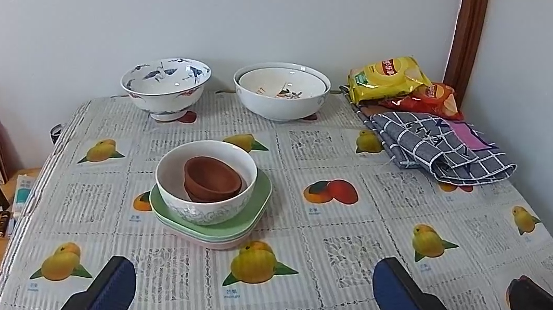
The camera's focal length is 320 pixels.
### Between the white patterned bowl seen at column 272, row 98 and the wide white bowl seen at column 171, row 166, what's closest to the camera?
The wide white bowl

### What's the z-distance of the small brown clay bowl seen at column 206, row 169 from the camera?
40.7 centimetres

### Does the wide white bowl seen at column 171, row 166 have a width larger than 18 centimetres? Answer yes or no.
No

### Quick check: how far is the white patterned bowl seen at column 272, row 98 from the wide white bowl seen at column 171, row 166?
24.4 centimetres

